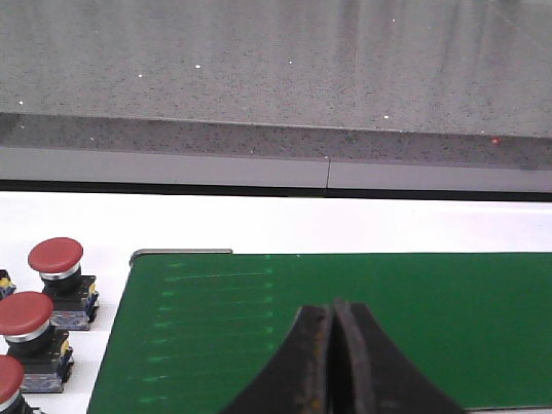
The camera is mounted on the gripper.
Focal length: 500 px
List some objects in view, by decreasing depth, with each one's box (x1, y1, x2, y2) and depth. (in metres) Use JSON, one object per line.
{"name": "red and black button", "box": [28, 237, 83, 280], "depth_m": 0.385}
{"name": "red and black button", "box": [0, 292, 53, 351], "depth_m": 0.338}
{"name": "red and black button", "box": [0, 355, 25, 413], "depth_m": 0.306}

